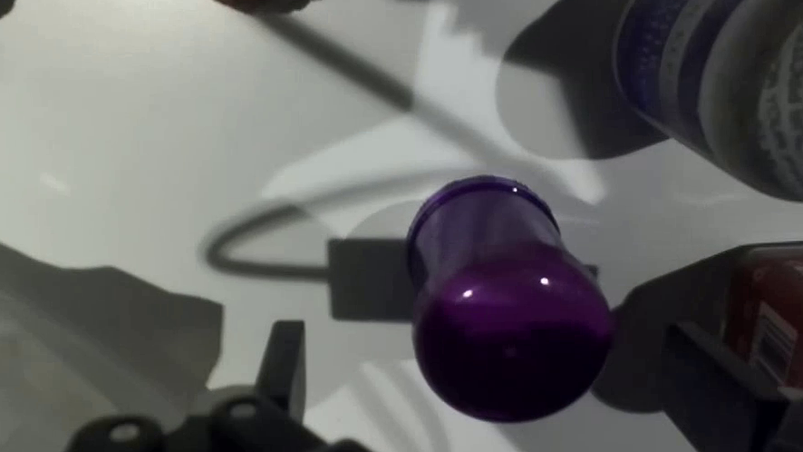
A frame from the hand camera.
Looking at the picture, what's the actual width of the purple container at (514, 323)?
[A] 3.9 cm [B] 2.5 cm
A
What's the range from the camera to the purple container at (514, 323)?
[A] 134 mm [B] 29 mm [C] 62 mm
A
